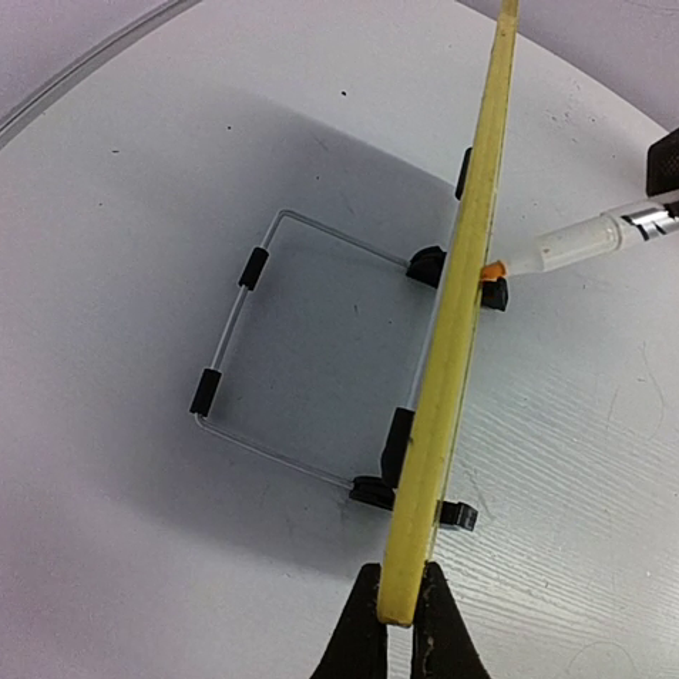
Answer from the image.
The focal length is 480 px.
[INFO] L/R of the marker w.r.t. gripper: Right
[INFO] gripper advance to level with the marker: 4.2 cm
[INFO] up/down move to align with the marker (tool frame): Up by 6.7 cm
